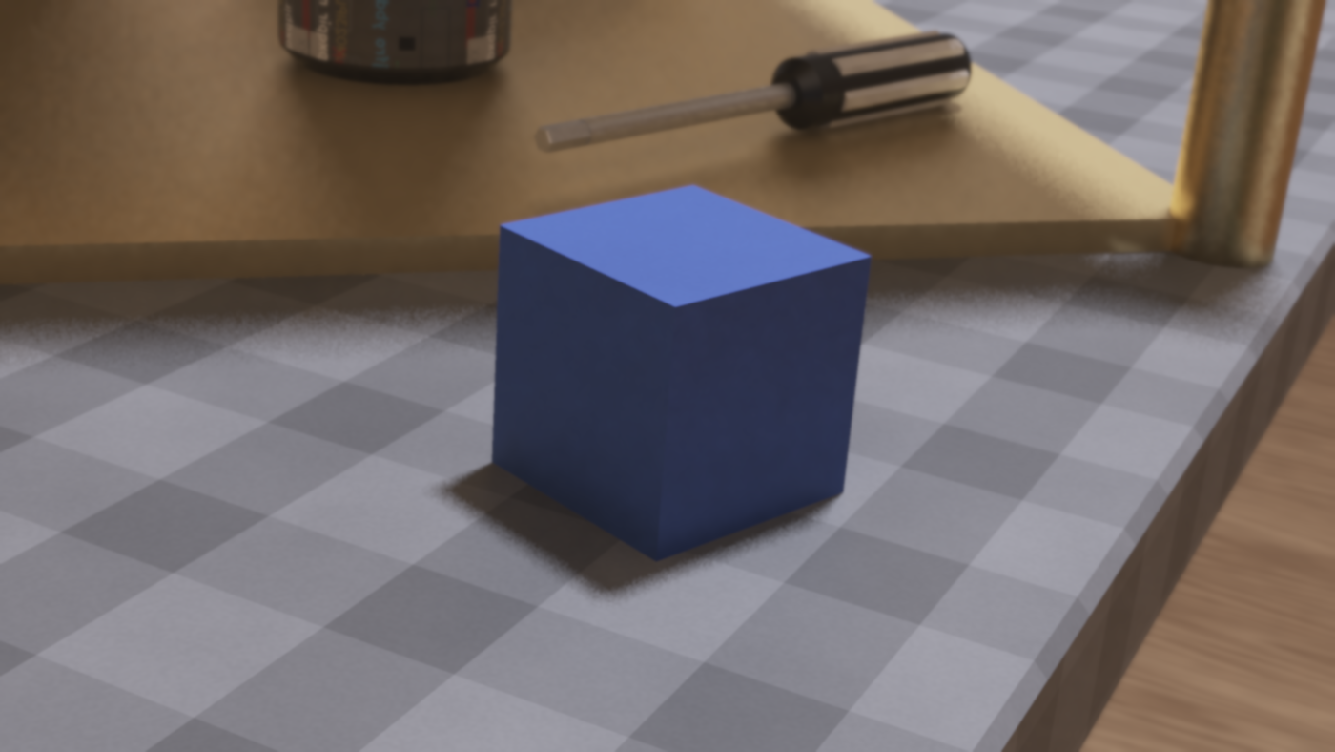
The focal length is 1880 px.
How far does the camera sit from the point at column 779, row 427 in cm? Tell me briefly.
Somewhere near 24.7 cm.
Is it the case that the screwdriver near column 804, row 92 is closer to the camera than the cube near column 676, row 365?
no
Looking at this photo, what's the depth of the point at column 1080, row 251 in cm? Tell me briefly.
Roughly 36.4 cm from the viewpoint.
What's the depth to the point at column 874, row 156 in cm? Answer in a sentence.
The depth is 39.1 cm.
Quick one: how much further out is the point at column 767, row 39 than the point at column 560, row 219 in cm? Tell me briefly.
Something like 23.1 cm.
Which is nearer in depth, the point at column 880, row 27 or the point at column 1261, row 318? Tell me briefly.
Closer: the point at column 1261, row 318
